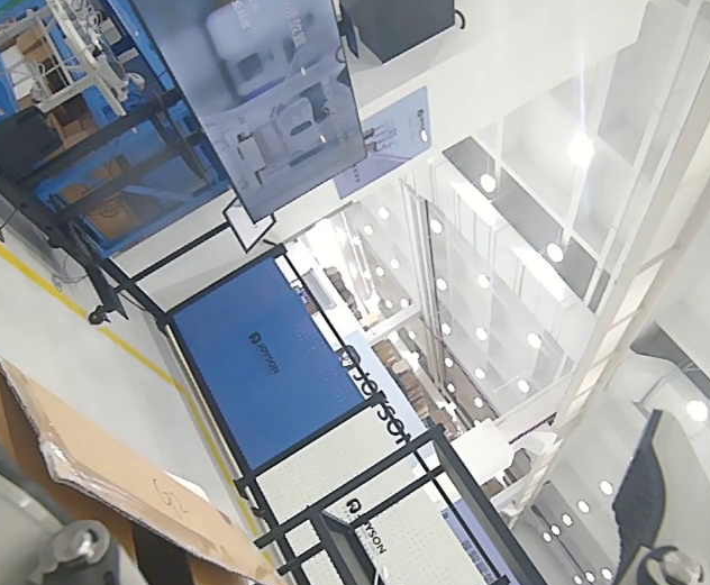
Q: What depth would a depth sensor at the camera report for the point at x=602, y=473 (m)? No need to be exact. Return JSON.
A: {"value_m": 6.9}
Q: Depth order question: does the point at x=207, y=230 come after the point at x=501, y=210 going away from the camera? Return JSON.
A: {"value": false}
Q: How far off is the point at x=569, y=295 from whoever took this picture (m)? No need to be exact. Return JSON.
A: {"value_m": 5.9}
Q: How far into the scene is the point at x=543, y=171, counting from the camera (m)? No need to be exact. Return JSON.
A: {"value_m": 5.6}
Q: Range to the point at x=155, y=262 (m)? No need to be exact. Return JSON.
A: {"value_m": 3.6}
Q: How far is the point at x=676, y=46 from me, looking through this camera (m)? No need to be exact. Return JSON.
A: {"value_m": 4.1}
